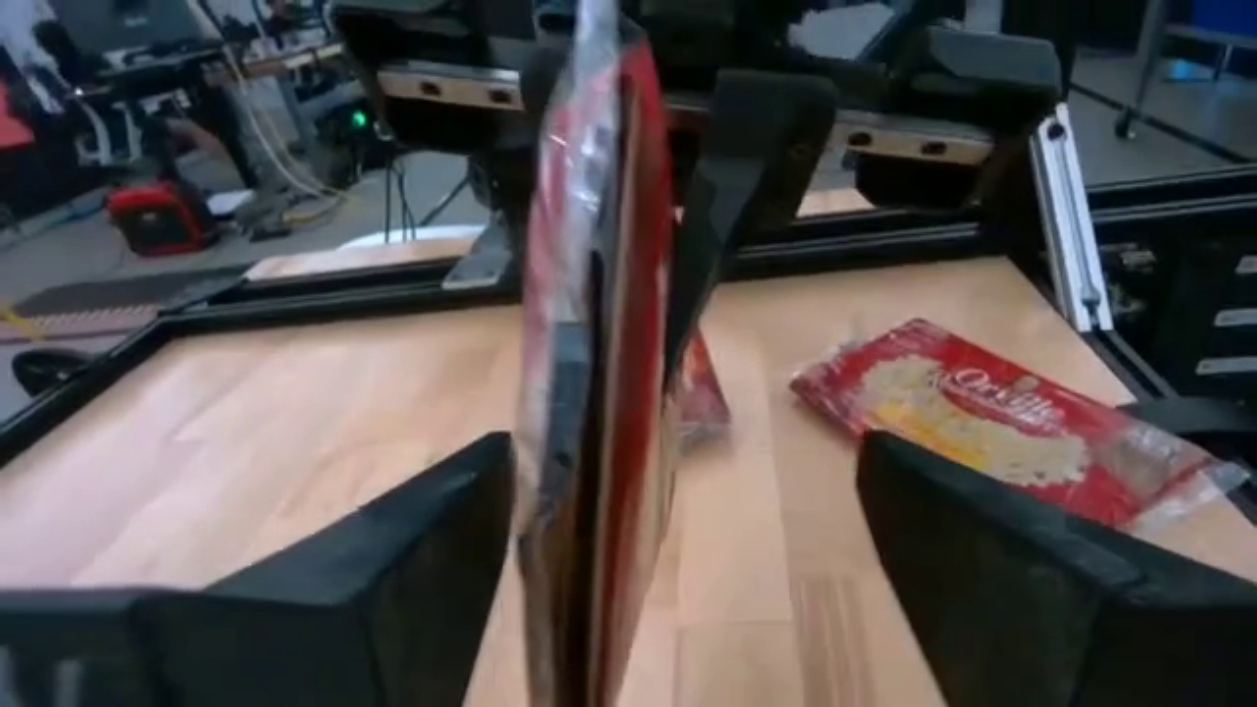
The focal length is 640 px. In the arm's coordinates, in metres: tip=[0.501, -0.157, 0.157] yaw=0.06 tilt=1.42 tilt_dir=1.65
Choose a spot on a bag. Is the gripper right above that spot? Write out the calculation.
Bag: pixel (598, 354)
Going straight down, the gripper lands: below the picture
Offset right in the picture ~ -0.009 m
Offset up in the picture ~ -0.026 m, ignoring height (the point only appears above the landing spot because of the viewpoint)
Picture right, in the arm's axes = (cos(yaw), sin(yaw)) = (cos(0.06), sin(0.06)) = (0.998, 0.060)
Picture up, in the arm's axes = (-sin(yaw), cos(yaw)) = (-0.060, 0.998)
Move = offset right * picture right + offset up * picture up = -0.009 * (0.998, 0.060) + (-0.026) * (-0.060, 0.998) = (-0.007, -0.026) m
Target = tip + move = (0.501, -0.157) + (-0.007, -0.026) = (0.494, -0.183) m
Distance to move = sqrt((-0.007)**2 + (-0.026)**2) = 0.027 m
Lined up (within 0.02 m)? 0.027 >= 0.02, so no
